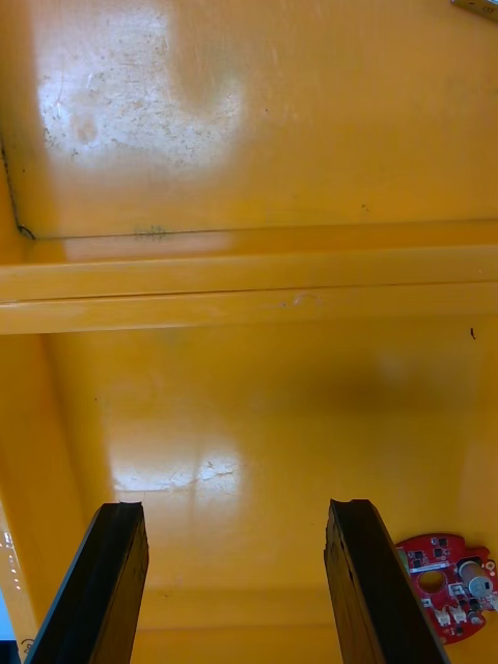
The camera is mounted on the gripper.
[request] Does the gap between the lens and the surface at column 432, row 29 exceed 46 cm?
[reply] No
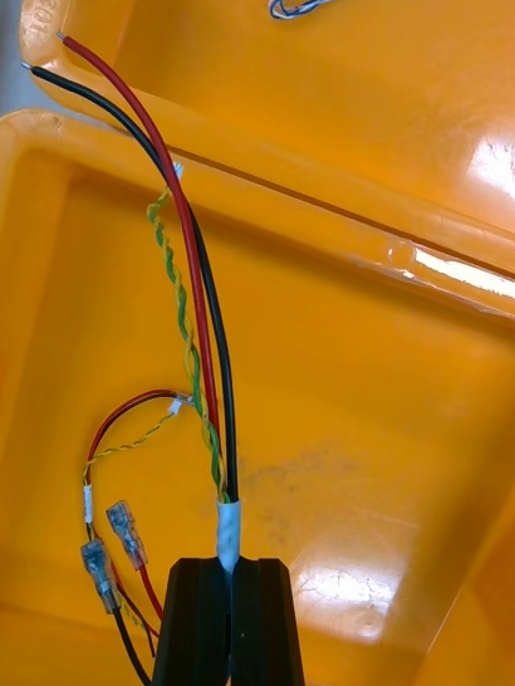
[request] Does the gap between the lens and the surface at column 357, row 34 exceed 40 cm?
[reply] No
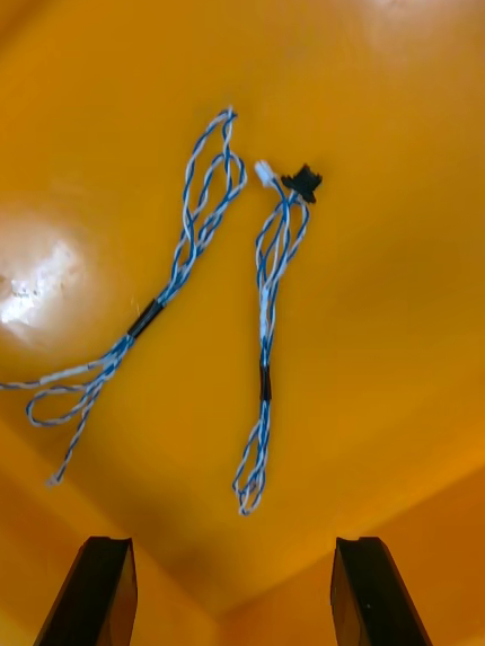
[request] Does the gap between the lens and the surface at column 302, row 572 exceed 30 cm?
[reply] No
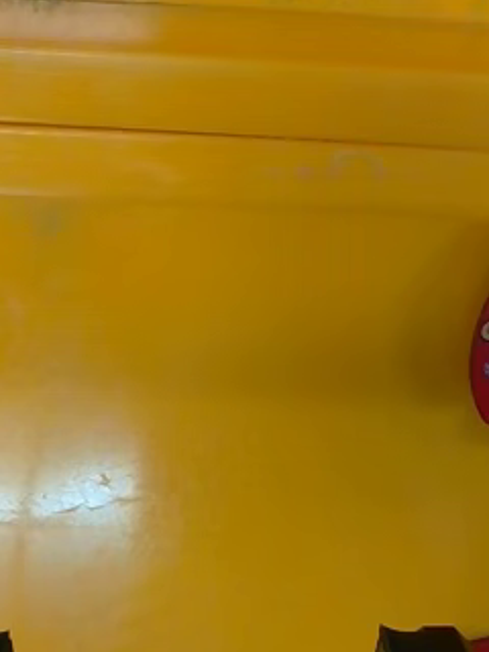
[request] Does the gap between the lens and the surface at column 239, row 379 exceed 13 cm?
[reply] Yes
